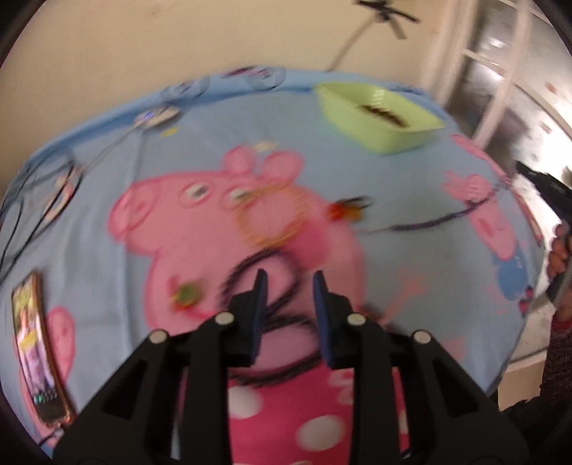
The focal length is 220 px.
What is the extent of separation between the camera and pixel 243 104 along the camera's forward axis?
32.8 centimetres

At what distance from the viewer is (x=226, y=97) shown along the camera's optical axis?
1.126ft

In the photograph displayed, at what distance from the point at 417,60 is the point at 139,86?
2.401 feet

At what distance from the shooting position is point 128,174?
0.212 metres

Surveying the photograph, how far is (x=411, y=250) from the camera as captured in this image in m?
0.182

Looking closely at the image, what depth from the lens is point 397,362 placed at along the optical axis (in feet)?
0.199

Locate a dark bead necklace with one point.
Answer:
(296, 275)

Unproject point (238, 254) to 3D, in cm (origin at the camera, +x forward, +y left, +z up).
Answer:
(16.7, 3.9, -2.1)

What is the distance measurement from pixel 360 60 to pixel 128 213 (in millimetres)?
574

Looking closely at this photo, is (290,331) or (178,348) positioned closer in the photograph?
(178,348)

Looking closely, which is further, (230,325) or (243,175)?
(243,175)

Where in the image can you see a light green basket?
[378, 114]

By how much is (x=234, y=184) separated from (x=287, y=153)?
0.077m

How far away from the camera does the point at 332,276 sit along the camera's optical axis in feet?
0.531

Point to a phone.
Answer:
(37,353)

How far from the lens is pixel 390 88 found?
451mm

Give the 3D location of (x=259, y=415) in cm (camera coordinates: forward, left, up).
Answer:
(10.0, 1.8, -11.9)

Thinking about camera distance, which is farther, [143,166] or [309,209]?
[143,166]

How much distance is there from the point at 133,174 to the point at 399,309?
0.310 m

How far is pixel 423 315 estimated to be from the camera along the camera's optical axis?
0.146 meters
